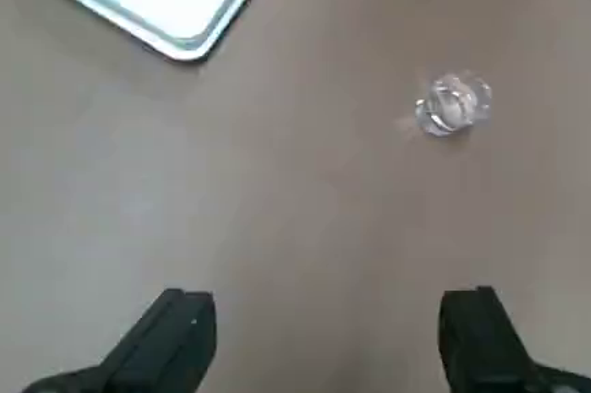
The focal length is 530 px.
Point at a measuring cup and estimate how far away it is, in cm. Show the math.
Pixel: (452, 103)
Edge pixels: (440, 76), (464, 128)
Apparent span = sqrt((464 - 440)^2 + (128 - 76)^2) = 57 px
True span ≈ 5.7 cm
Depth = focal length * true span / apparent span = 530 * 5.7 / 57 = 53.0 cm
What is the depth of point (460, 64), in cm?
53.3
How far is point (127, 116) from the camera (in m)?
0.421
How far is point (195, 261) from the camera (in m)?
0.411
